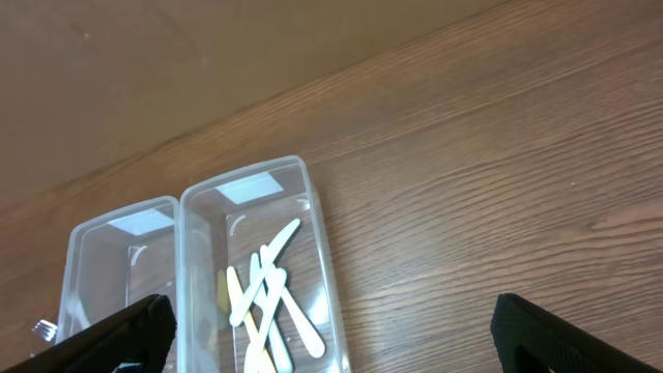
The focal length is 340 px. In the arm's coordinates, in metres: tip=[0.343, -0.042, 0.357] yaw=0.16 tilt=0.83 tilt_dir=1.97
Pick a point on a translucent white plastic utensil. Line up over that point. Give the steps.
Translucent white plastic utensil: at (280, 350)
Going straight down, the gripper lands at: (402, 314)
Gap right in the picture ≈ -0.160 m
Gap up in the picture ≈ -0.046 m
Picture right, in the arm's axes = (cos(yaw), sin(yaw)) = (cos(0.16), sin(0.16)) = (0.987, 0.159)
Picture up, in the arm's axes = (-sin(yaw), cos(yaw)) = (-0.159, 0.987)
Move = gap right × picture right + gap up × picture up = -0.160 × (0.987, 0.159) + (-0.046) × (-0.159, 0.987) = (-0.151, -0.071) m
Goal = tip + move = (0.343, -0.042) + (-0.151, -0.071) = (0.192, -0.113) m
Length of the move = √((-0.151)² + (-0.071)²) = 0.167 m
Lined up before moving (within 0.02 m)? 0.167 ≥ 0.02, so no
